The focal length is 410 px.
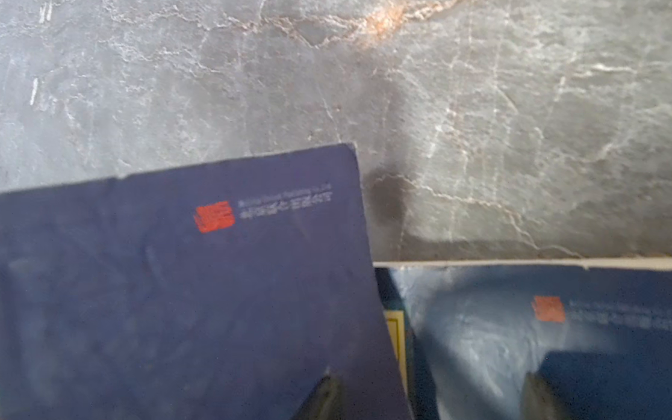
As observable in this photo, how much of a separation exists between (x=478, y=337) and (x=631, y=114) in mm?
65

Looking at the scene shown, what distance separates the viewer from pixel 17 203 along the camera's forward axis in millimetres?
83

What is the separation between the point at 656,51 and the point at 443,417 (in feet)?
0.340

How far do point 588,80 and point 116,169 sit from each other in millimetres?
229

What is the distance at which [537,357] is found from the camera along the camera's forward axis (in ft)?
0.298

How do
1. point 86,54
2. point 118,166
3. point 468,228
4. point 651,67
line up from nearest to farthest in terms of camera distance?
1. point 651,67
2. point 468,228
3. point 118,166
4. point 86,54

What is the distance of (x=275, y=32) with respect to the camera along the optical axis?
0.164 meters

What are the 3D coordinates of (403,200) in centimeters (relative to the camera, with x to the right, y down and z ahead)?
(2.2, -0.3, 12.6)

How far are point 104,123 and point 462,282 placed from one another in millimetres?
221

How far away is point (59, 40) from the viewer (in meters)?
0.289

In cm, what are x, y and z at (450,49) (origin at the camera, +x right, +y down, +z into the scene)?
(3.5, -4.5, 11.5)

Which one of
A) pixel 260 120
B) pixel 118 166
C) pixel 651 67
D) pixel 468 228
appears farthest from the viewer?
pixel 118 166

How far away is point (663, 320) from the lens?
0.069 meters

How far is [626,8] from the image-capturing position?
8.3 cm

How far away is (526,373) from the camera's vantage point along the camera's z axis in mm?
92

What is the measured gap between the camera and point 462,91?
0.369 feet

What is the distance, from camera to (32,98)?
1.023 feet

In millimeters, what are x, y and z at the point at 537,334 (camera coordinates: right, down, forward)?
(48, 28, 90)

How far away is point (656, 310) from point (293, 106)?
0.130 metres

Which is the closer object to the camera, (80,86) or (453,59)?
(453,59)

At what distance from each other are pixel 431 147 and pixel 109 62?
0.204 metres

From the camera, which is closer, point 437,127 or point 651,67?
point 651,67

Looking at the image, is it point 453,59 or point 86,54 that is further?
point 86,54
